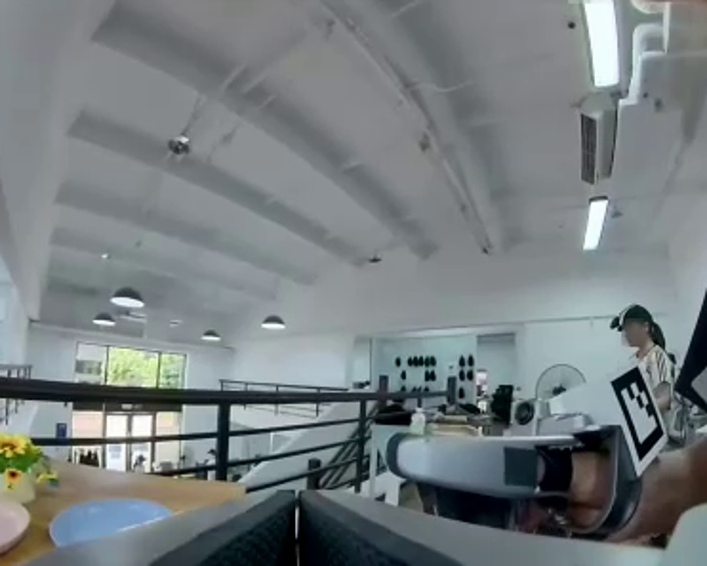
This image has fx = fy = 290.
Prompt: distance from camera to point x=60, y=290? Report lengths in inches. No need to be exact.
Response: 165 inches

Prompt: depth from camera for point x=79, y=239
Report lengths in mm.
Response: 3835 millimeters

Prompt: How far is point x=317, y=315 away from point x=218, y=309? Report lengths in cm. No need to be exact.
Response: 245 centimeters

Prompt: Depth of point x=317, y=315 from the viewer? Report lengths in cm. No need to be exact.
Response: 624 centimeters

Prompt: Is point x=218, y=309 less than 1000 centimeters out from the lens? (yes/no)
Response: yes

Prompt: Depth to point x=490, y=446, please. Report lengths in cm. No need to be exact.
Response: 13 centimeters

